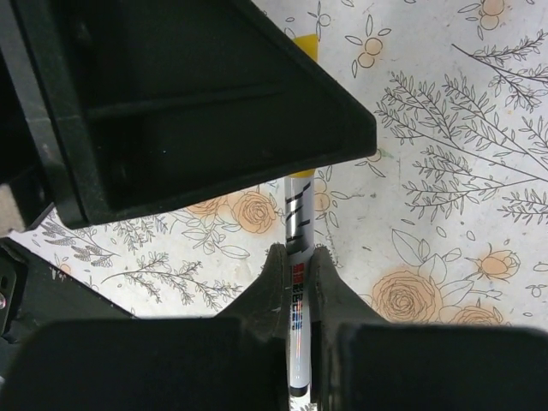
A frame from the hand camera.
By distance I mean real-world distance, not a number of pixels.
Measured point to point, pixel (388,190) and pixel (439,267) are 2 inches apart.
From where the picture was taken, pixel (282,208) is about 9 inches away.
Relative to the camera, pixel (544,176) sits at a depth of 7 inches.
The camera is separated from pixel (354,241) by 9 inches.
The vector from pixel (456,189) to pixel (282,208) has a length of 4 inches.
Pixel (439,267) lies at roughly 8 inches from the camera.
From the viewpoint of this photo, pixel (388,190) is 8 inches away.
